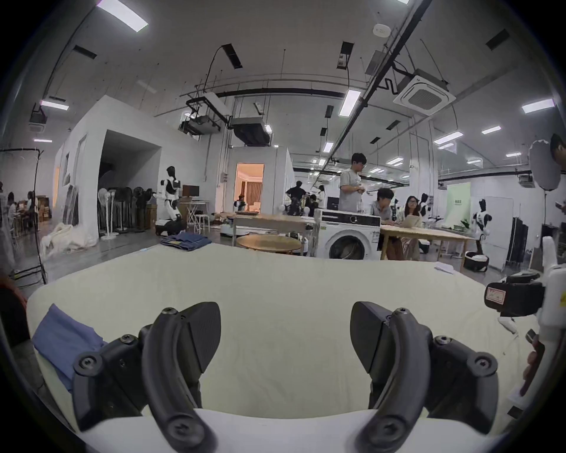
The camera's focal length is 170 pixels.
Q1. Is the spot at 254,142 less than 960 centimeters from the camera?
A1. yes

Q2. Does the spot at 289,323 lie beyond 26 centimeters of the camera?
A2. yes

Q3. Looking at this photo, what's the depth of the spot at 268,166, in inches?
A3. 245.8 inches

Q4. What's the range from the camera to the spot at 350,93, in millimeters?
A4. 2679 millimeters

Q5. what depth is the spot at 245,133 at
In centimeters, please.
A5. 502.1 centimeters

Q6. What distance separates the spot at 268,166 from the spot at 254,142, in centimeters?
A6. 108.1 centimeters

